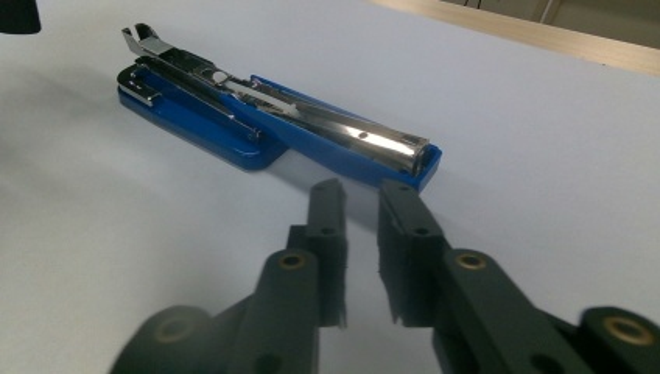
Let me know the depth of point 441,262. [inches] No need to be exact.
Around 3 inches
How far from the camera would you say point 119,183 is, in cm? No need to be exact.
Around 18 centimetres
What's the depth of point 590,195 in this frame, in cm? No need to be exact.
Around 17 centimetres
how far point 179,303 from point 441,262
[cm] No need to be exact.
Around 11 centimetres
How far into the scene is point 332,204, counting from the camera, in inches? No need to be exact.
Around 4 inches
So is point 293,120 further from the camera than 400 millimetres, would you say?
No
